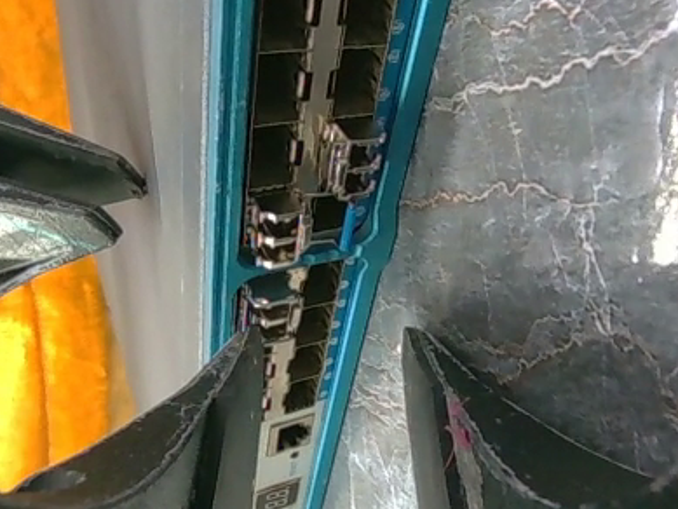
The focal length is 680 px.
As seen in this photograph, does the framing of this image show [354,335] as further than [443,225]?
Yes

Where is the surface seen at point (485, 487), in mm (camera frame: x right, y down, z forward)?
(16, 25, 73)

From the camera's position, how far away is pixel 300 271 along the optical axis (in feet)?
0.493

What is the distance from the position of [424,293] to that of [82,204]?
0.304 feet

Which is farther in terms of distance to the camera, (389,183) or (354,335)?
(354,335)

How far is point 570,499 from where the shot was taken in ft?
0.204

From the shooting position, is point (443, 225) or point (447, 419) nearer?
point (447, 419)

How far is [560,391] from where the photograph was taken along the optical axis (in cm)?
11.2

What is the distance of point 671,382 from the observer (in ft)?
0.297

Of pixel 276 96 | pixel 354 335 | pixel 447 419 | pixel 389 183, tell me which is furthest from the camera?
pixel 354 335

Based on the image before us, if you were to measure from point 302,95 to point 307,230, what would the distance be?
2.8 cm

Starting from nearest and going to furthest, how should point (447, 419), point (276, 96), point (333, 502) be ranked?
1. point (447, 419)
2. point (276, 96)
3. point (333, 502)

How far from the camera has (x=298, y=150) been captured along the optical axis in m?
0.128

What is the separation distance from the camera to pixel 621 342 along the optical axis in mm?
98

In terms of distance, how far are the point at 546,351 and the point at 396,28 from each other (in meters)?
0.062

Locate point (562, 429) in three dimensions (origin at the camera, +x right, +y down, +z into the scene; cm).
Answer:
(3.7, 2.9, 11.3)

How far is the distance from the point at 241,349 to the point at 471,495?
61 mm

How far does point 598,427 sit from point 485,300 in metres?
0.031

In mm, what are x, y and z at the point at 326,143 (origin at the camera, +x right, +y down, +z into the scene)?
(-2, -21, 127)

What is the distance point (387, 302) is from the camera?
0.540 feet

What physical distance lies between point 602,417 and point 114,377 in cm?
44.9

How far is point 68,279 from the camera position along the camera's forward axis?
0.453 m

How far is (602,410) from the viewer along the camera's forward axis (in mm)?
104
